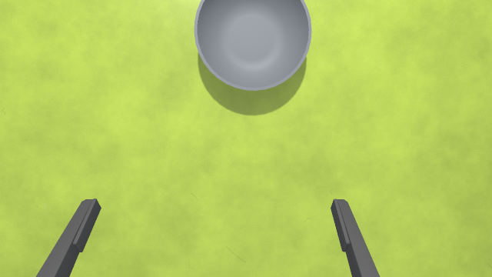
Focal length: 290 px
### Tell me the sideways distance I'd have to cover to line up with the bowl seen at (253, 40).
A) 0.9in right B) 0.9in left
A)

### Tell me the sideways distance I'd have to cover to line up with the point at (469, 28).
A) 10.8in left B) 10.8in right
B)

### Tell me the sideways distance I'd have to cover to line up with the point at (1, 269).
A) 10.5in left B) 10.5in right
A)

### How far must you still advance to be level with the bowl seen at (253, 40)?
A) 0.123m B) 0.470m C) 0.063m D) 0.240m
D)

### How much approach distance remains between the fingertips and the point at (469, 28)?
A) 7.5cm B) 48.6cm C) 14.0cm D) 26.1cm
D)

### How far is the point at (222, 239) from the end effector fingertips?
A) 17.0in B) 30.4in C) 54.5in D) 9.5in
D)

